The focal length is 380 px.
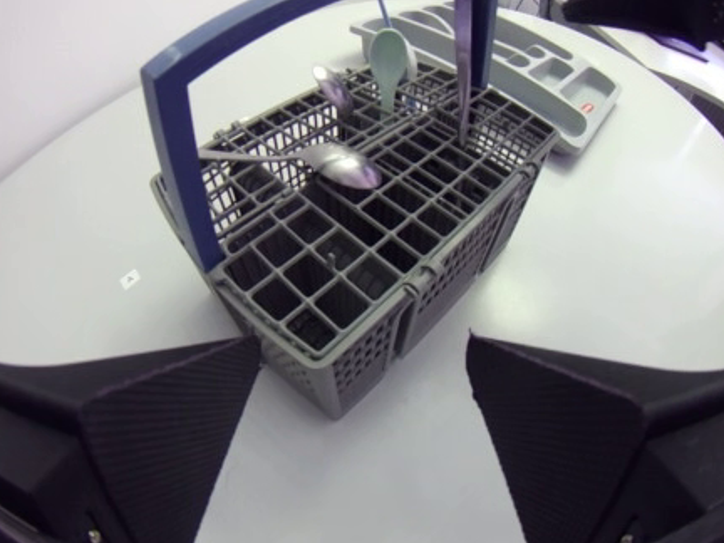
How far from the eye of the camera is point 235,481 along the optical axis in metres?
0.207

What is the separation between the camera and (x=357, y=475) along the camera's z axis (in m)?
0.213

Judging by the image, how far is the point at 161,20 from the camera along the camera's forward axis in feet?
1.508

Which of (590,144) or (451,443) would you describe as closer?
(451,443)

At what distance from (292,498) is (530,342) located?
199 mm

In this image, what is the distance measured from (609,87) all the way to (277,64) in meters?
0.539

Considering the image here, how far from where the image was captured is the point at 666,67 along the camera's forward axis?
2.178 feet

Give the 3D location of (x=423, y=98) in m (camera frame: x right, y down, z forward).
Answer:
(0.041, -0.115, 0.232)

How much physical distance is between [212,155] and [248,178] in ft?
0.090

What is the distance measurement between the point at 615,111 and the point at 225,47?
0.608m

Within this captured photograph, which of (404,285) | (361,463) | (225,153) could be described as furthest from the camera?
(361,463)

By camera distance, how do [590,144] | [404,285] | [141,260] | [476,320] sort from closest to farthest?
1. [404,285]
2. [476,320]
3. [141,260]
4. [590,144]

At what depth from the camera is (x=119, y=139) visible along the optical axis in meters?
0.407

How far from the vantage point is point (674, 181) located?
0.378m

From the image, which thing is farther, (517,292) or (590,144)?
(590,144)

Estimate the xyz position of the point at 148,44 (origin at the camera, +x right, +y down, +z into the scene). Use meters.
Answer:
(-0.355, -0.368, 0.470)

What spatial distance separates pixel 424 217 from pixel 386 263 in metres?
0.038

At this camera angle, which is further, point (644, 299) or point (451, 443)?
point (644, 299)

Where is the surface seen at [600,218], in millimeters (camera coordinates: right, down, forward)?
(247, -51, 334)

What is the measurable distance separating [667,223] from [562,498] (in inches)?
16.81

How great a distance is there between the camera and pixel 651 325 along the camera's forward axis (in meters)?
0.265

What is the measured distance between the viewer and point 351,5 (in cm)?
68.1

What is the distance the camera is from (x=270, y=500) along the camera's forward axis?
0.202 m
